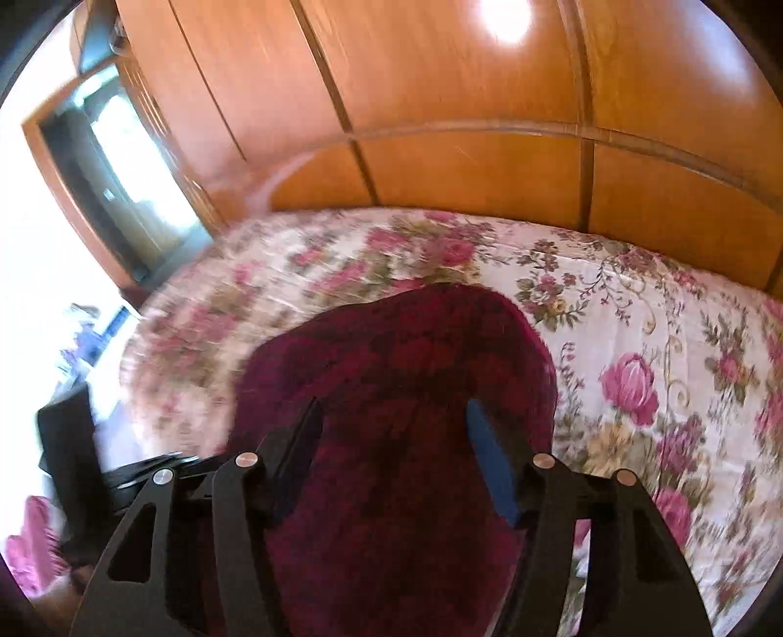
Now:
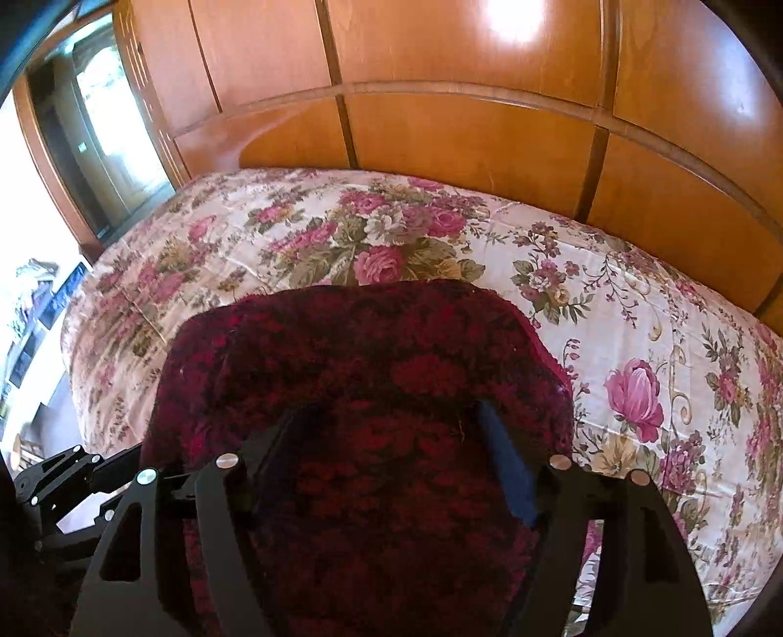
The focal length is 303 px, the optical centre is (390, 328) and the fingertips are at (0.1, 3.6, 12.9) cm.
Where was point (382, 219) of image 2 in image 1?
[404, 255]
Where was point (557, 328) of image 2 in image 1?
[554, 335]
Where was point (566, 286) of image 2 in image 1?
[563, 296]
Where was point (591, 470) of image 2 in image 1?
[585, 457]
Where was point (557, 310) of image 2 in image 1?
[554, 319]
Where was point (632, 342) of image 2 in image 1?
[626, 338]
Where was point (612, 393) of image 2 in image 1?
[607, 385]
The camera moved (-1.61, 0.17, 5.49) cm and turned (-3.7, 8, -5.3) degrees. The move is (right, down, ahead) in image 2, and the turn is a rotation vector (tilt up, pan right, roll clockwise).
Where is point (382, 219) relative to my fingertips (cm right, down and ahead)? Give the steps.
Match in image 1: (404, 255)
Lens distortion: too large to triangulate
Depth by eye ≈ 32.2 cm
Right of the camera ≈ -0.8 cm
Down from the camera ≈ -12.1 cm
From the fingertips = (right, down, depth) - fingertips = (-0.8, -12.1, 32.2) - (0.1, 3.6, 12.9) = (-0.9, -15.7, 19.3) cm
If I closed now, would that point be between the fingertips? no
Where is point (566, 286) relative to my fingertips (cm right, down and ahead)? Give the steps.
Match in image 1: (563, 296)
Lens distortion: large, but it mostly cancels out here
Corrected for the turn = (563, 296) rotated by (3.7, -8, 5.3) degrees = (515, 292)
Disparity in x = 515 - 566 = -51 px
Pixels from centre = 515 - 390 = 125 px
Depth = (focal length × move right - pixels from centre × move ahead) / disparity = (303 × (-1.61) - 125 × 5.49) / (-51) = (-487.83 - 686.25) / (-51) = -1174.08 / (-51) = 23.0 cm
Right of the camera ≈ 15.4 cm
Down from the camera ≈ -3.6 cm
From the fingertips = (right, down, depth) - fingertips = (15.4, -3.6, 23.0) - (0.1, 3.6, 12.9) = (15.3, -7.2, 10.1) cm
If I closed now, would that point be between the fingertips? no
